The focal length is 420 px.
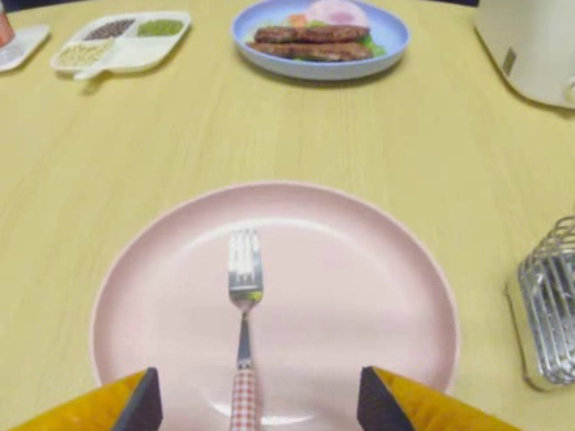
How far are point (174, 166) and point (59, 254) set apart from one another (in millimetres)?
118

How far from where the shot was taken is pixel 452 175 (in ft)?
1.035

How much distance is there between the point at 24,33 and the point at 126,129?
36.5 cm

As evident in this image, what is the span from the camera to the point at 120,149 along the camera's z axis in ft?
1.094

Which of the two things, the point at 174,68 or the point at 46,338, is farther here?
the point at 174,68

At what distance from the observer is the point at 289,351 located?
0.218m

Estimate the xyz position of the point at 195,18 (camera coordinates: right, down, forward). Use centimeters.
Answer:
(-12.5, -31.2, 51.4)

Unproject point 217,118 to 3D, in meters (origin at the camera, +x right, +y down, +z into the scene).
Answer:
(-0.062, -0.099, 0.362)

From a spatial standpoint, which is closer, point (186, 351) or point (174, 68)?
point (186, 351)

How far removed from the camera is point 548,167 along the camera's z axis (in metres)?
0.323

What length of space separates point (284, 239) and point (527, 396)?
19.3 centimetres

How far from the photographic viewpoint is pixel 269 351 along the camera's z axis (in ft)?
0.715

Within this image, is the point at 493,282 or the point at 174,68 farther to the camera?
the point at 174,68

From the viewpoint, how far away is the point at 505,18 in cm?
37.8

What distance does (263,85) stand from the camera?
1.309ft

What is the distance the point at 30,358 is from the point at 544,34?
51.6cm

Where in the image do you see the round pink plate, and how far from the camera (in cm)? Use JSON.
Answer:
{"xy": [356, 293], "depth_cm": 24.1}

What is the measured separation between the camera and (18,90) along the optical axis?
0.409m
